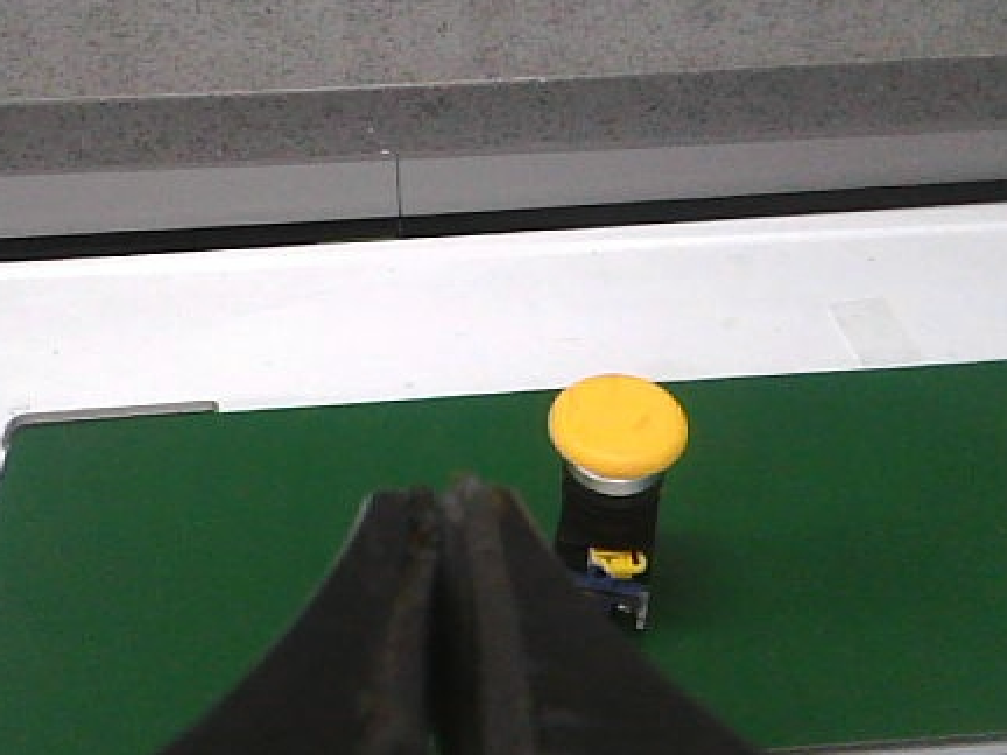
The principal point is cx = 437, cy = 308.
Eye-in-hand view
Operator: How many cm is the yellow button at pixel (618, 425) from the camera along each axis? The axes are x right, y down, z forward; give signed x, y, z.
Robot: (5.2, 3.4, 32.8)
